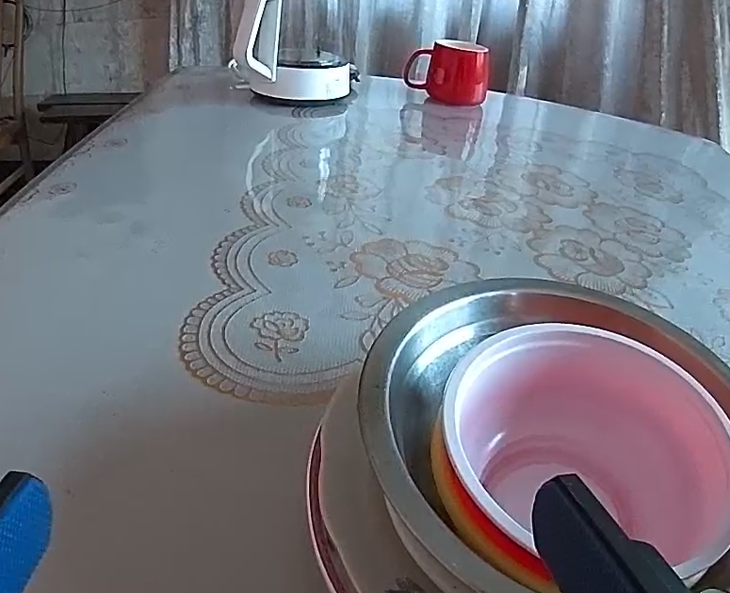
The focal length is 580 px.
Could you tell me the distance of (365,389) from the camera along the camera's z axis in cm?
19.1

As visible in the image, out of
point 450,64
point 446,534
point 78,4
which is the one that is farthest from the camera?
point 78,4

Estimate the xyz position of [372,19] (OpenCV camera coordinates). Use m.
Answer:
(0.046, -0.915, 1.763)

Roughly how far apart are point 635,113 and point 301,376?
1.843 metres

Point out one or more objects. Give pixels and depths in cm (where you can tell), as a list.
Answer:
- red mug (453, 72): 76.2 cm
- lace-covered table (106, 383)
- steel bowl (407, 383): 20.4 cm
- white electric kettle (301, 46): 67.5 cm

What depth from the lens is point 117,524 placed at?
0.669 ft

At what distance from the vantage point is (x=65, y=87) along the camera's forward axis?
1.935 meters

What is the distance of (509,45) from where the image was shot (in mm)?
1793

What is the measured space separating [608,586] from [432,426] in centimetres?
12.2

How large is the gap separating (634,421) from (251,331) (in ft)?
0.674

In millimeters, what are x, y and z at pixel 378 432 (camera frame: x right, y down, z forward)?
(5, 42, 176)

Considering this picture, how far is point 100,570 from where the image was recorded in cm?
18.5

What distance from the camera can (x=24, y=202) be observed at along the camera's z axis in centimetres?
42.5

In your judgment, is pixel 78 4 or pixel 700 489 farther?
pixel 78 4

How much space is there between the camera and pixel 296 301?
1.142ft

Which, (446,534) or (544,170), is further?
(544,170)

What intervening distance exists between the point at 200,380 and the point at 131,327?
62 millimetres

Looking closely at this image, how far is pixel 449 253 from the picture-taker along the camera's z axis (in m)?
0.421
